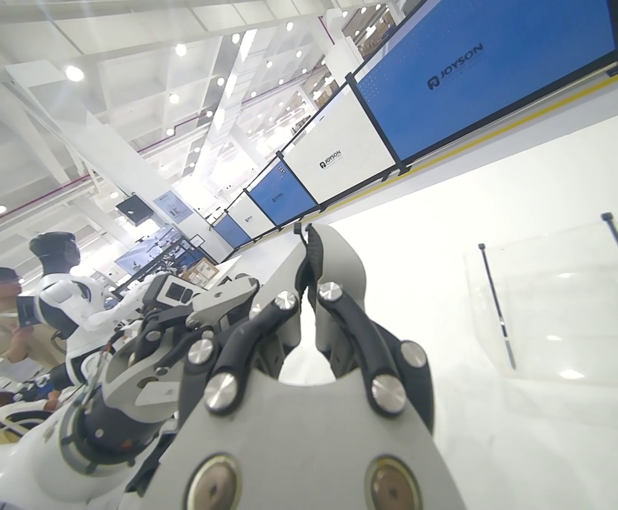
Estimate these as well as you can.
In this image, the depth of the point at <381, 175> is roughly 8 feet.
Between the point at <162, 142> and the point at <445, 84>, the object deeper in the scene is the point at <162, 142>.
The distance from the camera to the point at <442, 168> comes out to 6 feet.
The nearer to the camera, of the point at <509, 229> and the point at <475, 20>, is the point at <509, 229>.
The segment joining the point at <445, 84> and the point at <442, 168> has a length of 2 feet.
